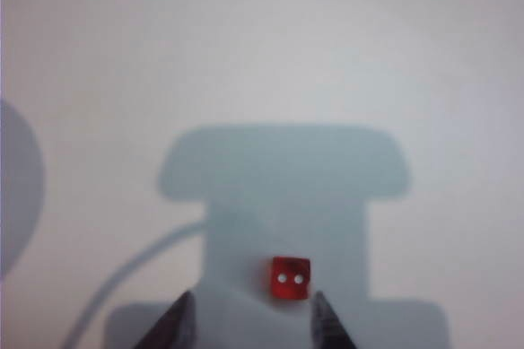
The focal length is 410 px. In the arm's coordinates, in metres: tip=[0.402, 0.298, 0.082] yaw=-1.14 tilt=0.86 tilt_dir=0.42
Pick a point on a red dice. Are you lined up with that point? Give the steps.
Red dice: pixel (290, 272)
Where the gripper would land if lowered straight down: (263, 282)
Error right in the picture ≈ 0.008 m
Error up in the picture ≈ 0.004 m
Picture right, in the arm's axes = (cos(yaw), sin(yaw)) = (cos(-1.14), sin(-1.14)) = (0.418, -0.909)
Picture up, in the arm's axes = (-sin(yaw), cos(yaw)) = (0.909, 0.418)
Move = error right × picture right + error up × picture up = 0.008 × (0.418, -0.909) + 0.004 × (0.909, 0.418) = (0.007, -0.006) m
Goal = tip + move = (0.402, 0.298) + (0.007, -0.006) = (0.409, 0.292) m
Length of the move = √(0.007² + (-0.006)²) = 0.009 m
Lined up (within 0.02 m)? 0.009 < 0.02, so yes
